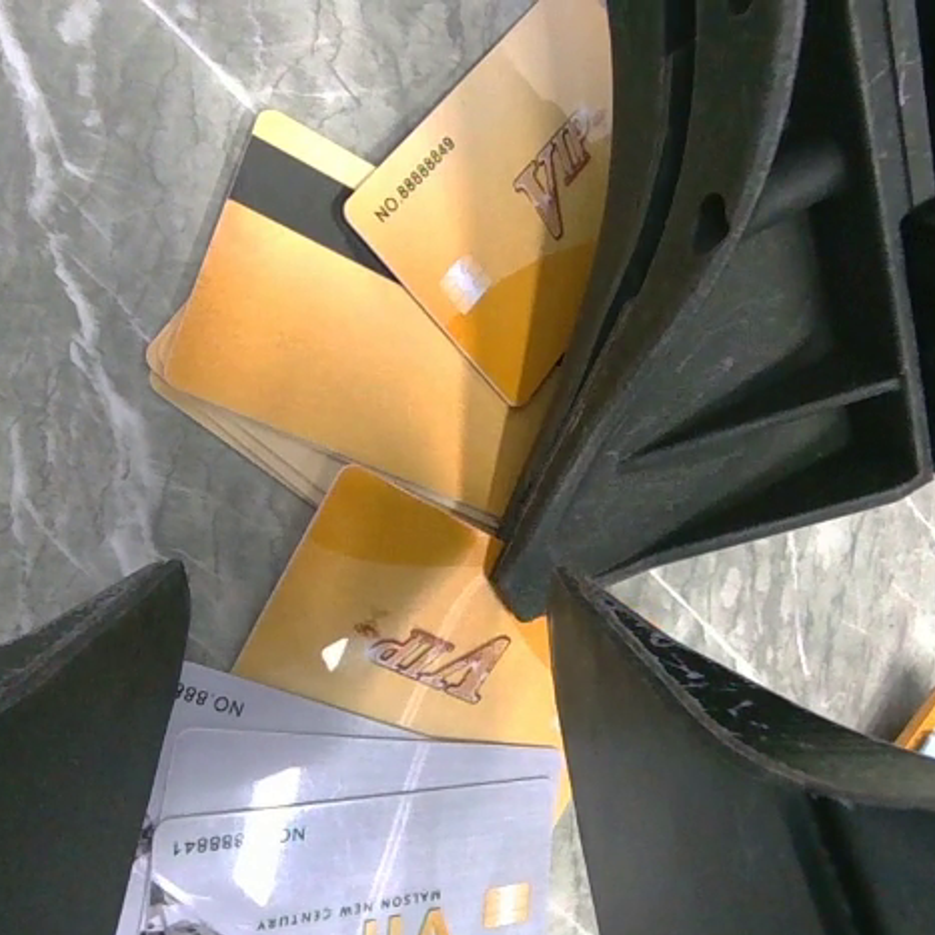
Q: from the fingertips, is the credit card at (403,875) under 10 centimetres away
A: Yes.
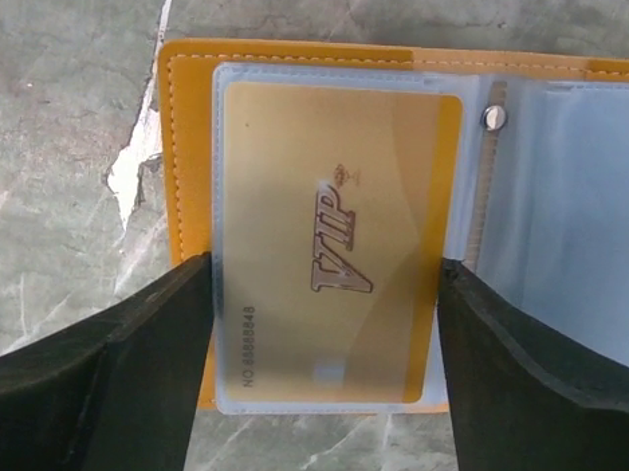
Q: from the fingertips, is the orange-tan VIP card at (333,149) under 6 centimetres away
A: Yes.
